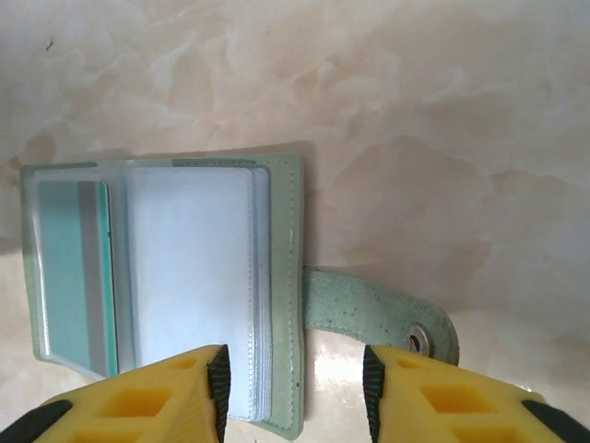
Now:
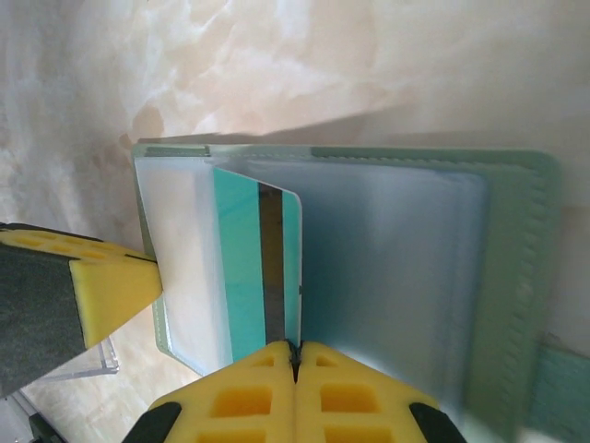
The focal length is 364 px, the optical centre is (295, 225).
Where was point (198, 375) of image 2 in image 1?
[79, 372]
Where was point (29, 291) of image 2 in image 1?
out of view
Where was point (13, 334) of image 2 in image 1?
out of view
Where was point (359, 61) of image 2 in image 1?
[203, 107]
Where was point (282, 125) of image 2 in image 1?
[154, 148]
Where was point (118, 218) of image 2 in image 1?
[0, 234]
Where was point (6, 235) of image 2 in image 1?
out of view
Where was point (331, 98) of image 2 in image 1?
[186, 129]
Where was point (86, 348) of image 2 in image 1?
out of view
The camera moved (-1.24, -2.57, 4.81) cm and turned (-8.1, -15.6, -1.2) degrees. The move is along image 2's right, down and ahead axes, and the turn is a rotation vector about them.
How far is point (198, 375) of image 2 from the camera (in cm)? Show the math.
In image 1: (79, 372)
Lens distortion: small
With the camera's turn undone = (79, 372) rotated by (8.1, 15.6, 1.2) degrees = (201, 300)
Disparity in y = 300 - 375 = -75 px
Pixels from centre = 300 - 225 = 75 px
Depth = (focal length * move down - pixels from centre * move ahead) / disparity = (364 * (-2.57) - 75 * 4.81) / (-75) = (-935.48 - 360.75) / (-75) = -1296.23 / (-75) = 17.3 cm
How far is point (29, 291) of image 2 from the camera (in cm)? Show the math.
In image 1: out of view, so can't triangulate
Depth by eye ~ 12.7 cm
